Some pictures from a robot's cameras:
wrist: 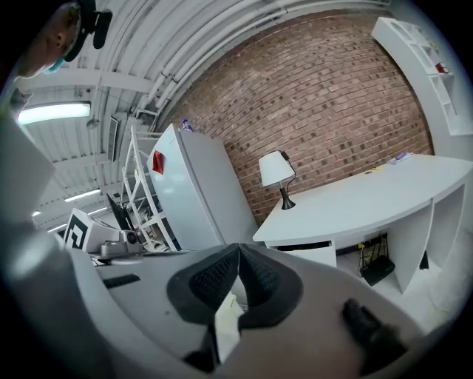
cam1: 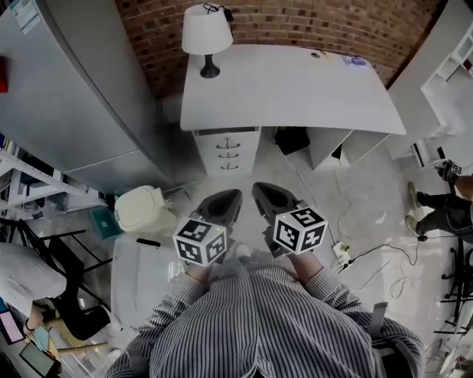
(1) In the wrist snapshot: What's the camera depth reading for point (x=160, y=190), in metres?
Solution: 0.801
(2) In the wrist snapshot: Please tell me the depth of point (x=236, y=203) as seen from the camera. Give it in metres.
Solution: 0.932
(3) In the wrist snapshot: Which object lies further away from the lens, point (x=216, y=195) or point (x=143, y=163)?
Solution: point (x=143, y=163)
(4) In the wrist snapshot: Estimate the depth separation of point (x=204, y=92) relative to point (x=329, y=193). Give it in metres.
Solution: 0.499
